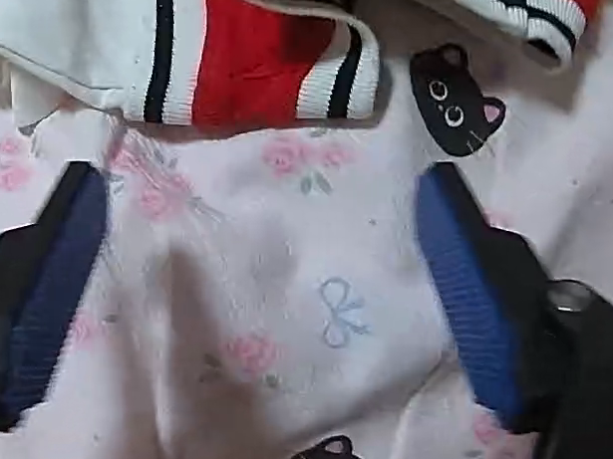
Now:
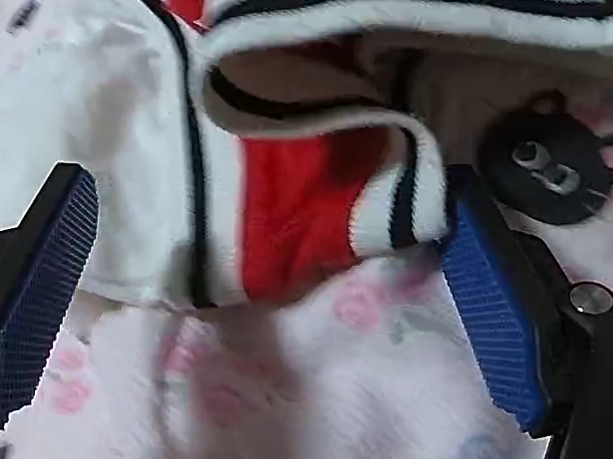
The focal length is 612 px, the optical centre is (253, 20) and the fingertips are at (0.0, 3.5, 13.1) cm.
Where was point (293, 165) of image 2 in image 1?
[252, 28]
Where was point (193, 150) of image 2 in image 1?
out of view
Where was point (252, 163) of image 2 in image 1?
[216, 17]
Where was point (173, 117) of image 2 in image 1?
out of view
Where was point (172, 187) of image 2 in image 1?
[138, 23]
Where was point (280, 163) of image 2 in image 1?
[240, 23]
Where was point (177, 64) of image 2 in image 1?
out of view
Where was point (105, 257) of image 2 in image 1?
[72, 63]
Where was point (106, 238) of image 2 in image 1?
[75, 48]
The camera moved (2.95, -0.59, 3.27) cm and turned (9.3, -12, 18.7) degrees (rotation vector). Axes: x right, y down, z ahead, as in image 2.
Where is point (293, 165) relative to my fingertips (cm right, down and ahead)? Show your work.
Match in image 1: (252, 28)
Lens distortion: small
With the camera's turn undone = (252, 28) rotated by (-9.3, 12, -18.7) degrees = (400, 107)
Parallax in x = 400 - 293 = 107 px
Pixels from centre = 400 - 253 = 147 px
Depth = (focal length * move right - pixels from centre * move ahead) / parallax = (612 * 2.95 - 147 * 3.27) / 107 = (1805.4 - 480.69) / 107 = 1324.71 / 107 = 12.4 cm
Right of the camera = (x - centre x) * depth / focal length = (293 - 253) * 12.4 / 612 = 0.8 cm
Down from the camera = (y - centre y) * depth / focal length = (165 - 20) * 12.4 / 612 = 2.9 cm
Offset = (right, down, depth) - fingertips = (0.8, 2.9, 12.4) - (0.0, 3.5, 13.1) = (0.8, -0.6, -0.7) cm
Would the fingertips close on that exact spot? yes
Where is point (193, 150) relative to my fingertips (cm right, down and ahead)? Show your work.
Match in image 1: out of view, so can't triangulate
Depth ≈ 13.8 cm
Right of the camera = (x - centre x) * depth / focal length = (193 - 253) * 13.8 / 612 = -1.4 cm
Down from the camera = (y - centre y) * depth / focal length = (150 - 20) * 13.8 / 612 = 2.9 cm
Offset = (right, down, depth) - fingertips = (-1.4, 2.9, 13.8) - (0.0, 3.5, 13.1) = (-1.4, -0.6, 0.7) cm
Would the fingertips close on that exact spot? maybe
